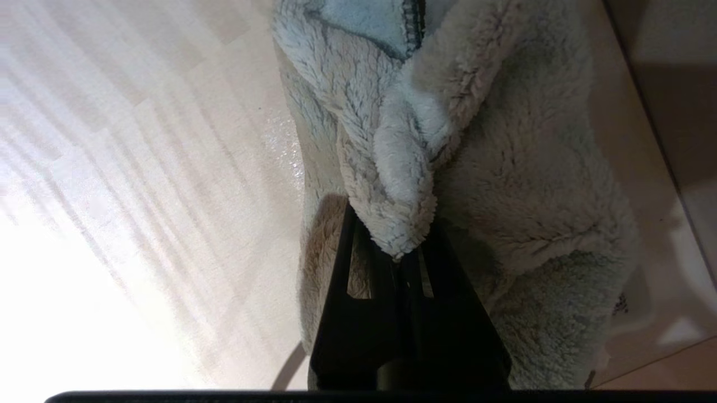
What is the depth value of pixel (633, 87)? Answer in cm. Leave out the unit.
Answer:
13.6
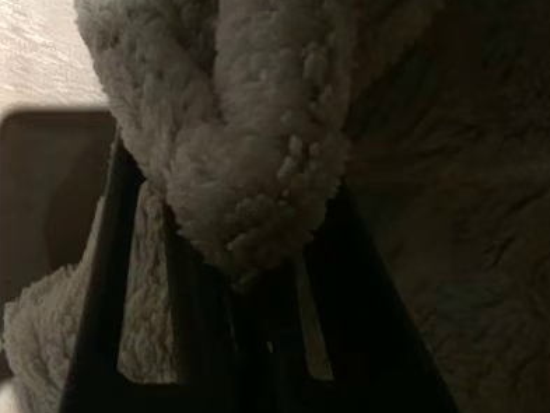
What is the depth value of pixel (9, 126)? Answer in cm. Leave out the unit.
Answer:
17.4
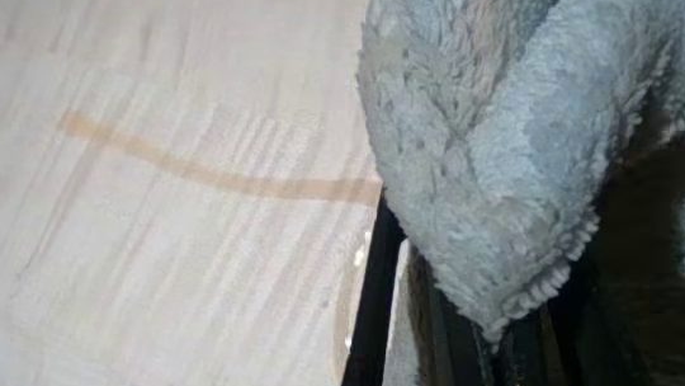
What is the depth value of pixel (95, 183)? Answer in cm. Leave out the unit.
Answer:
42.1
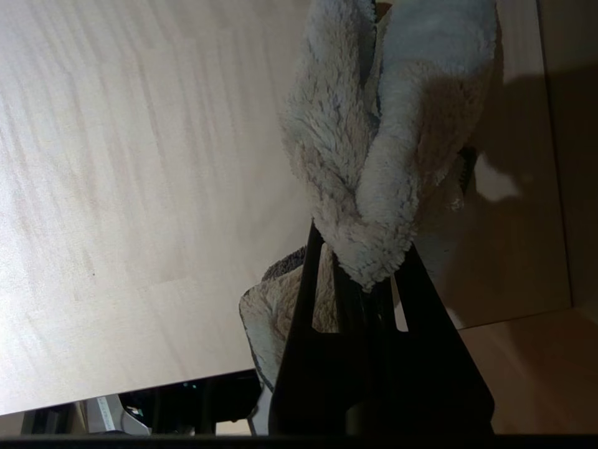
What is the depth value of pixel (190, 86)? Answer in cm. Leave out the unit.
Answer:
24.2
